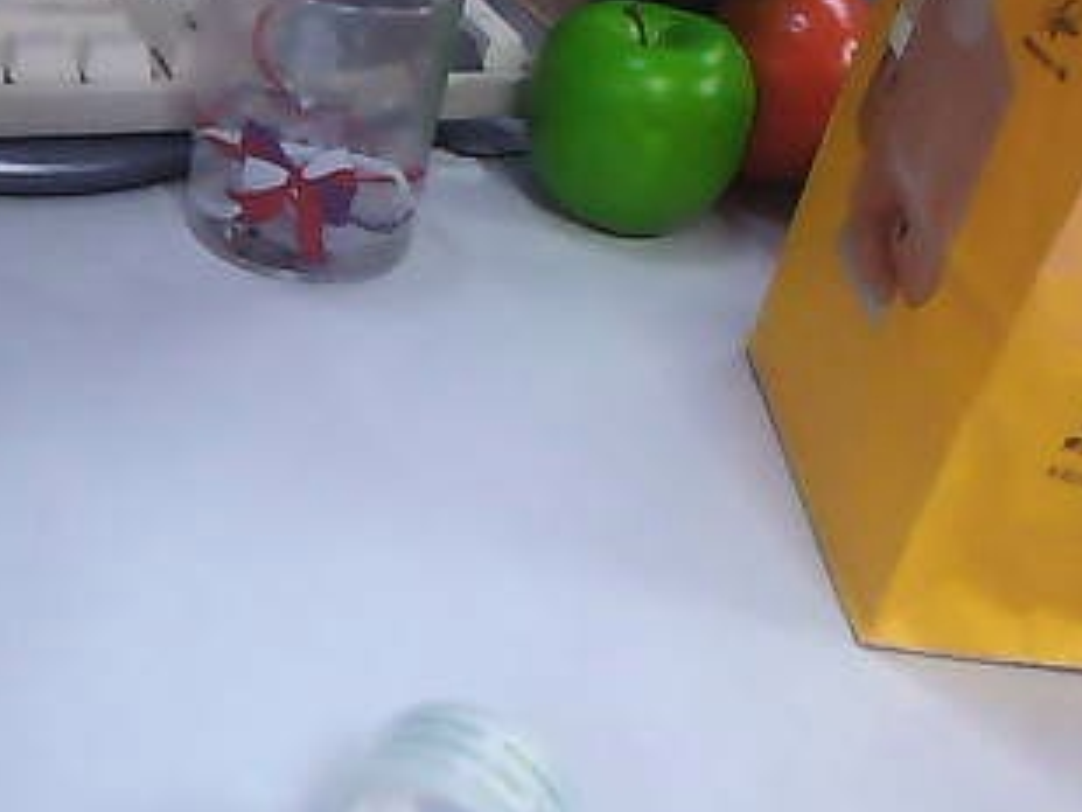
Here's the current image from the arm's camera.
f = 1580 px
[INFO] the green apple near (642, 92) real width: 78mm.
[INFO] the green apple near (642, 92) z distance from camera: 537mm.
